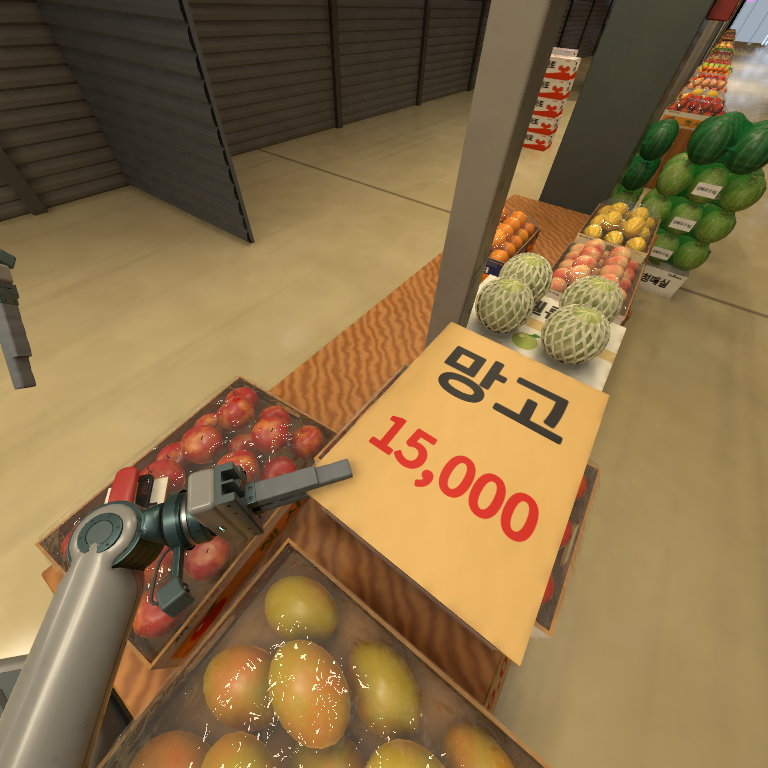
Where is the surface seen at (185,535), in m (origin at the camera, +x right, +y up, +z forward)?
(-0.221, -0.169, 0.357)

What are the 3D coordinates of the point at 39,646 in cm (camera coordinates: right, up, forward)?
(-30.7, -23.4, 28.6)

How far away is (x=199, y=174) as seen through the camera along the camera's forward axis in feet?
7.342

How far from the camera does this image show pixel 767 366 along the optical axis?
1.797m

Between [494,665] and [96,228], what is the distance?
350.5cm

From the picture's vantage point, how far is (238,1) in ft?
9.814

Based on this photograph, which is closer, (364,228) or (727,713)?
(727,713)

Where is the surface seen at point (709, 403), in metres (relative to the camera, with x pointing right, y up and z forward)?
(1.632, -0.098, 1.610)

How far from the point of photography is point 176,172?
238.9cm

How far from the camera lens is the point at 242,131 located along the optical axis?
11.696ft

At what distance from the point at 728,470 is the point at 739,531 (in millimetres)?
280

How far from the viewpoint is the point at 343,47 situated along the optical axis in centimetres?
404.3

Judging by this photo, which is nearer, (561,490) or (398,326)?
(561,490)

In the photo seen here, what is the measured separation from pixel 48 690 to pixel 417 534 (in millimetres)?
350

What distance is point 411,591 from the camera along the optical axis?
2.203ft

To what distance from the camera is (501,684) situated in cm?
88.7

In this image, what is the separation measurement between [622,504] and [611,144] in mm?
1823

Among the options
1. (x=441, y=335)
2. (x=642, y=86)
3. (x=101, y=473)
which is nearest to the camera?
(x=441, y=335)

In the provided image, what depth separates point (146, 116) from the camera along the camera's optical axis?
2181 millimetres

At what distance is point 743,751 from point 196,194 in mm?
3716

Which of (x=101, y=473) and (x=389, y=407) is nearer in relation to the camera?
(x=389, y=407)

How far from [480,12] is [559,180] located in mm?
6839

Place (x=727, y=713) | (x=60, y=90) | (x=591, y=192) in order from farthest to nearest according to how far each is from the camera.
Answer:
(x=60, y=90), (x=591, y=192), (x=727, y=713)
